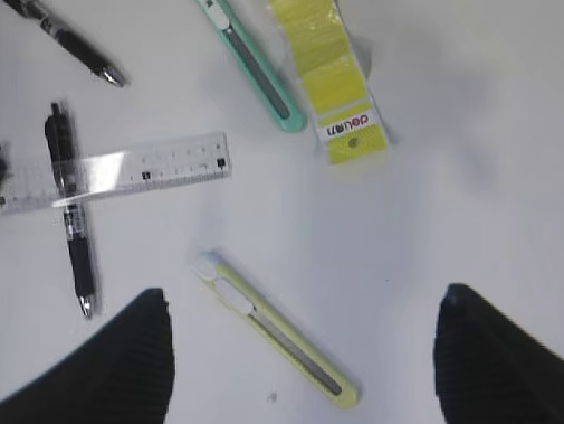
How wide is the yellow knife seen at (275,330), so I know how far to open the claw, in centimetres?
Approximately 1.6 centimetres.
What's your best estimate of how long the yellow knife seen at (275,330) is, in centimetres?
Roughly 12.8 centimetres.
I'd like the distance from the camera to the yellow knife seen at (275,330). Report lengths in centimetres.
It's about 33.2 centimetres away.
